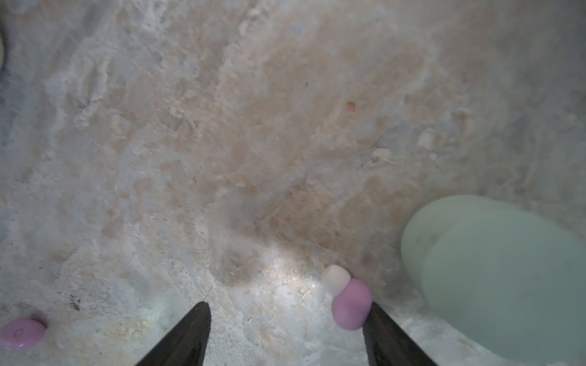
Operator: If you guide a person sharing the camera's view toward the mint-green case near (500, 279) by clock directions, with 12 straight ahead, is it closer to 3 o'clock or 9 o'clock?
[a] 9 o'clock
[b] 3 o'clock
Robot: [b]
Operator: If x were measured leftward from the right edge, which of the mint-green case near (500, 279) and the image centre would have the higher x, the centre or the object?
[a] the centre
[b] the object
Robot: [a]
